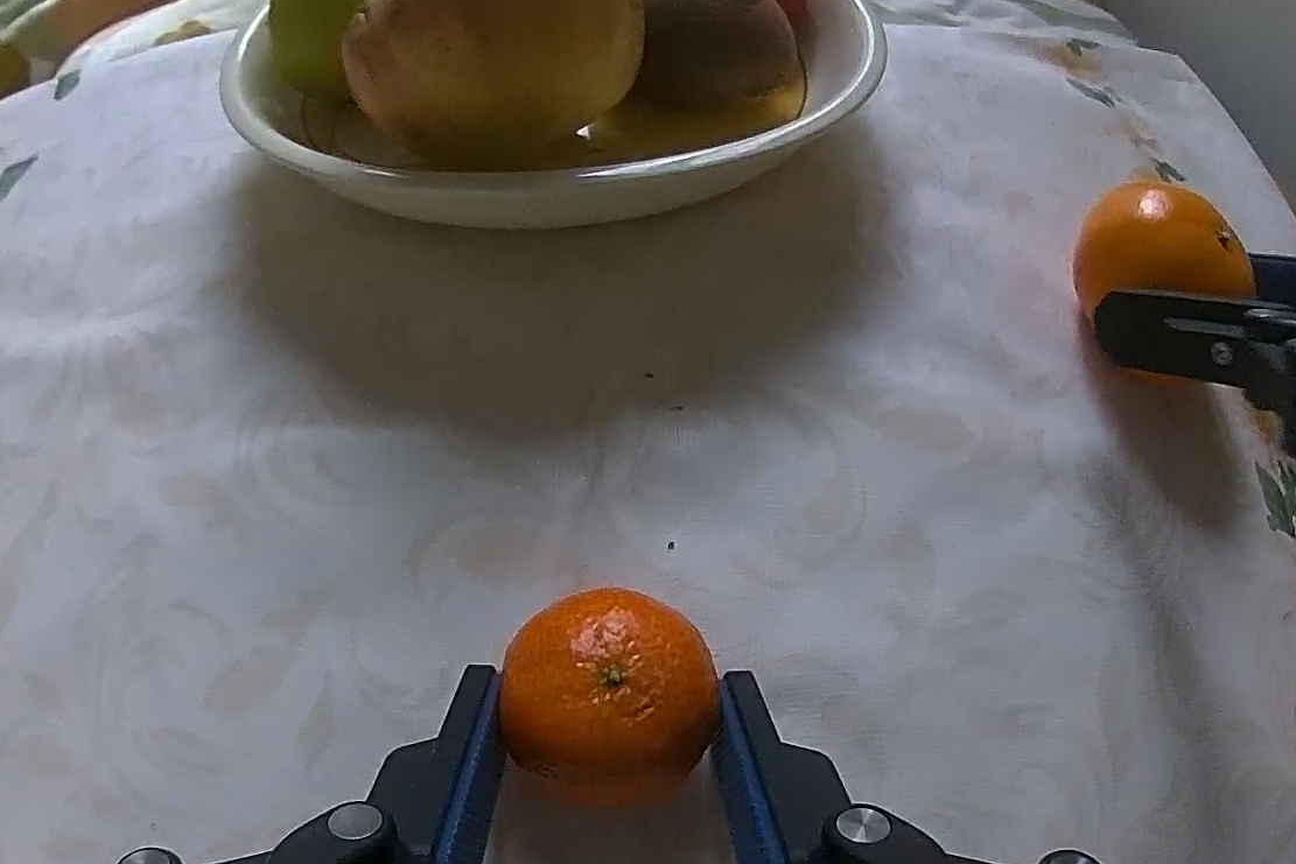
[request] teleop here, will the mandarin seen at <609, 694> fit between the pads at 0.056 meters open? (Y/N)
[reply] Y
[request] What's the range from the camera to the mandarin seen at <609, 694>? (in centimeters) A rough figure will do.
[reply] 10 centimeters
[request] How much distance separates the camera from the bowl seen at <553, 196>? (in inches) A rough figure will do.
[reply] 5 inches
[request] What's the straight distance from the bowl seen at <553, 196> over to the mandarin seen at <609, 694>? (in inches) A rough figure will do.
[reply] 4 inches
